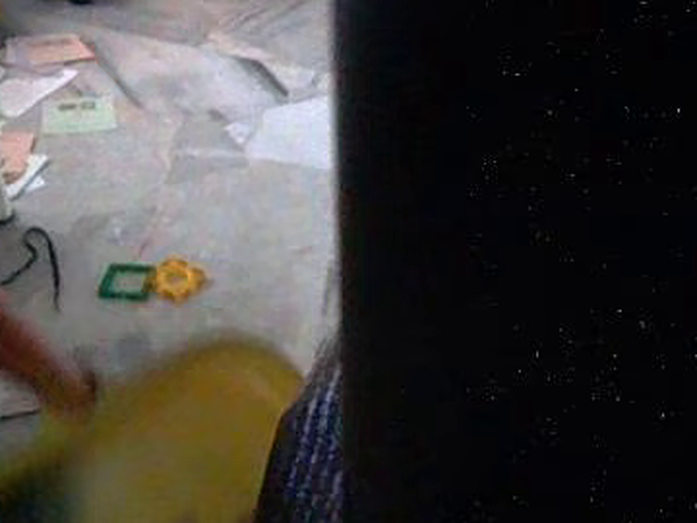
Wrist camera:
Has the point at [153, 305] got more than 600 millimetres of space between it and the camera?
(a) No
(b) Yes

b

How distant is the point at [113, 322] from the point at [49, 173]?
(a) 379 millimetres
(b) 178 millimetres
(c) 83 millimetres

a

So is the point at [91, 322] further from the camera than 700 millimetres, would you say?
(a) No
(b) Yes

b

